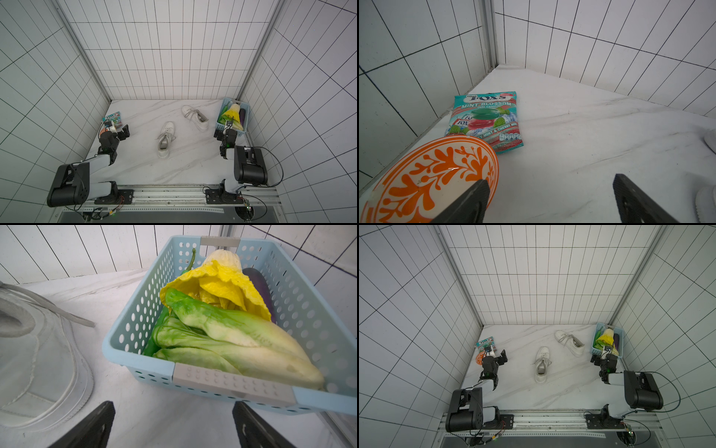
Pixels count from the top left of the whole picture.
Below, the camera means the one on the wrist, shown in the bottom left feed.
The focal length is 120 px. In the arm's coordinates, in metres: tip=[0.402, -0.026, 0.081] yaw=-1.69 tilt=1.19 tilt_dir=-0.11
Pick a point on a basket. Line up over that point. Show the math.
Basket: pixel (135, 317)
Spot straight below the gripper: (174, 423)
Gap right in the picture ≈ -0.047 m
Gap up in the picture ≈ 0.088 m
Picture right, in the arm's axes = (cos(yaw), sin(yaw)) = (cos(-1.69), sin(-1.69)) = (-0.119, -0.993)
Picture up, in the arm's axes = (-sin(yaw), cos(yaw)) = (0.993, -0.119)
Move = gap right × picture right + gap up × picture up = -0.047 × (-0.119, -0.993) + 0.088 × (0.993, -0.119) = (0.093, 0.036) m
New position = tip + move = (0.402, -0.026) + (0.093, 0.036) = (0.495, 0.010) m
Length of the move = √(0.093² + 0.036²) = 0.100 m
Already lined up (within 0.02 m)? 0.100 ≥ 0.02, so no
